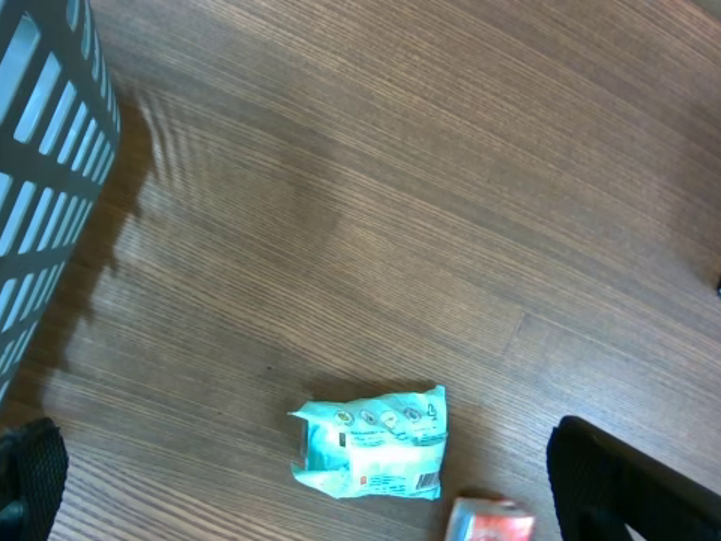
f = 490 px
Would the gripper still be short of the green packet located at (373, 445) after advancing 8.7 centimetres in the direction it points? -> Yes.
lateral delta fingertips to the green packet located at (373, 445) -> Right by 4.1 centimetres.
